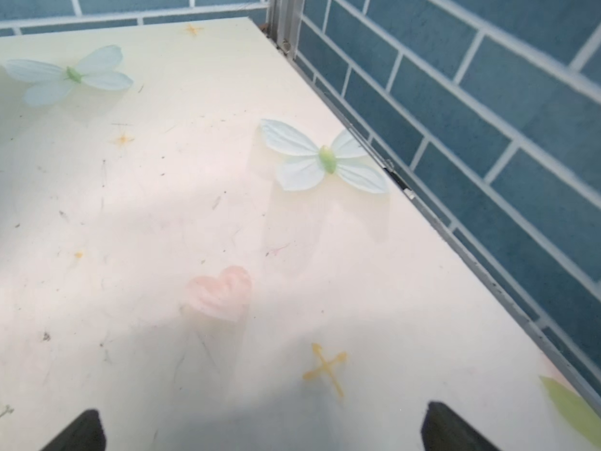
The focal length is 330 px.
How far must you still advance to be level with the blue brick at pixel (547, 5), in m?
~0.165 m.
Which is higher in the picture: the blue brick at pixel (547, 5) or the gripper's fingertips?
The blue brick at pixel (547, 5).
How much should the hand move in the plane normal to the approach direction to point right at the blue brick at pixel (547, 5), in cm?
17.0 cm to the right and 11.4 cm up.
